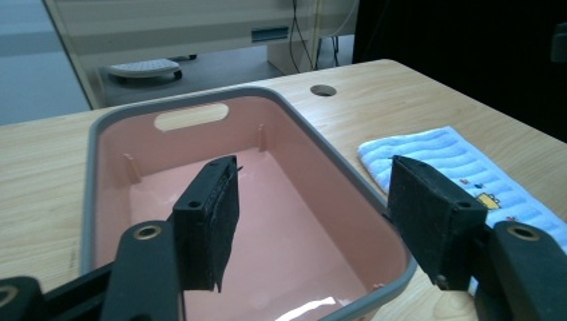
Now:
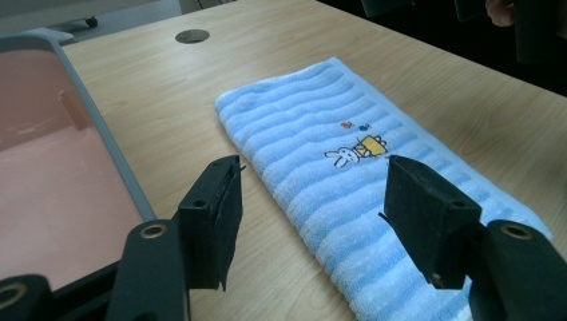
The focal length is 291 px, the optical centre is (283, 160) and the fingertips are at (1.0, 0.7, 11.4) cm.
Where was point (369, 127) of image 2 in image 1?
[483, 186]
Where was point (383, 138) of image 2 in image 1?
[496, 197]
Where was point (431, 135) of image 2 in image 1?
[537, 201]
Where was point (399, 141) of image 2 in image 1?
[510, 201]
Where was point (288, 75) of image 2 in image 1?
[412, 135]
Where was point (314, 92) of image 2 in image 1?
[435, 152]
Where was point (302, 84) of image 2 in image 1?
[424, 144]
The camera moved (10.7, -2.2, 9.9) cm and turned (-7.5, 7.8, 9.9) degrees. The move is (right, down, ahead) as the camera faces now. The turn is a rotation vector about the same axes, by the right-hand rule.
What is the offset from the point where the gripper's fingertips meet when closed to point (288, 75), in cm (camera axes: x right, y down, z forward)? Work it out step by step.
Same point in image 1: (412, 135)
Lens distortion: small
Without the rotation = (412, 135) rotated by (7.5, -7.8, -9.9) degrees = (360, 80)
Parallax in x = 360 - 288 = 72 px
Pixels from centre = 360 - 283 = 77 px
Depth = (focal length · move right - pixels from centre · move ahead) / parallax = (291 · 10.7 - 77 · 9.9) / 72 = (3113.7 - 762.3) / 72 = 2351.4 / 72 = 32.7 cm
Right of the camera = (x - centre x) · depth / focal length = (288 - 283) · 32.7 / 291 = 0.6 cm
Down from the camera = (y - centre y) · depth / focal length = (75 - 160) · 32.7 / 291 = -9.6 cm
Offset = (right, down, depth) - fingertips = (0.6, -9.6, 32.7) - (1.0, 0.7, 11.4) = (-0.4, -10.3, 21.3) cm
Is that point where the fingertips would close? no
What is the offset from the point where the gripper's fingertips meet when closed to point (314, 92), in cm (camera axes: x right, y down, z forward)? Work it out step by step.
Same point in image 1: (435, 152)
Lens distortion: small
Without the rotation = (435, 152) rotated by (7.5, -7.8, -9.9) degrees = (383, 93)
Parallax in x = 383 - 314 = 69 px
Pixels from centre = 383 - 283 = 100 px
Depth = (focal length · move right - pixels from centre · move ahead) / parallax = (291 · 10.7 - 100 · 9.9) / 69 = (3113.7 - 990) / 69 = 2123.7 / 69 = 30.8 cm
Right of the camera = (x - centre x) · depth / focal length = (314 - 283) · 30.8 / 291 = 3.3 cm
Down from the camera = (y - centre y) · depth / focal length = (92 - 160) · 30.8 / 291 = -7.2 cm
Offset = (right, down, depth) - fingertips = (3.3, -7.2, 30.8) - (1.0, 0.7, 11.4) = (2.3, -7.9, 19.4) cm
Is that point where the fingertips would close? no
